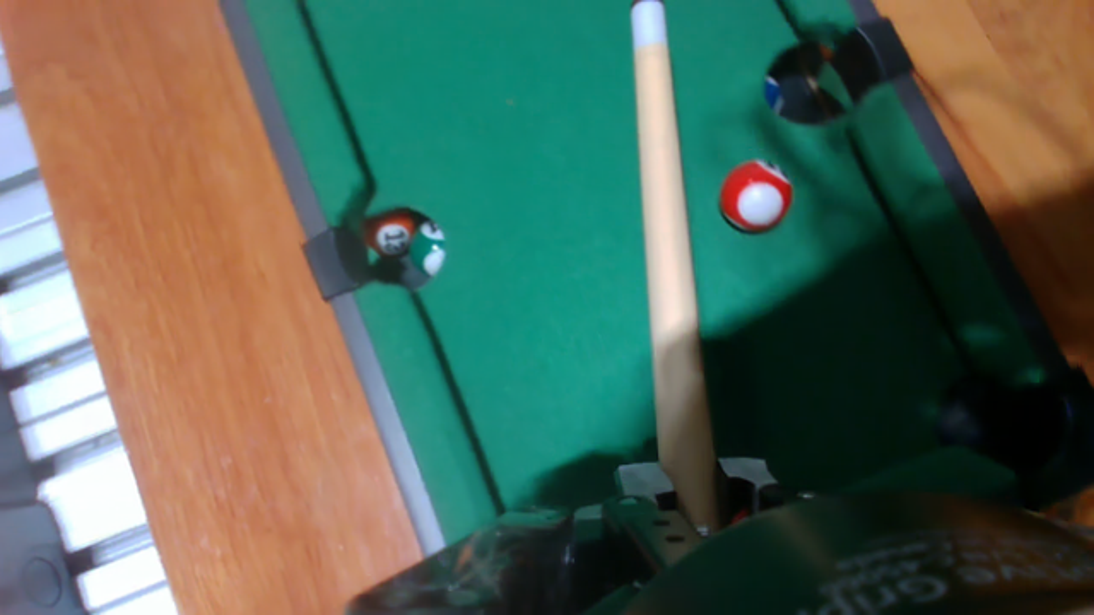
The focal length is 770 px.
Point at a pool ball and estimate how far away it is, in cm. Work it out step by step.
Position in the image: (758, 190)
Endpoints: (730, 222), (781, 171)
Size in the image = sqrt((781 - 730)^2 + (222 - 171)^2) = 72 px
Physical size ≈ 2.5 cm
Depth = focal length * physical size / size in the image = 770 * 2.5 / 72 = 26.7 cm
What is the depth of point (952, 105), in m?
0.354
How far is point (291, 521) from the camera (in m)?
0.338
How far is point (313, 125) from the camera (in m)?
0.292
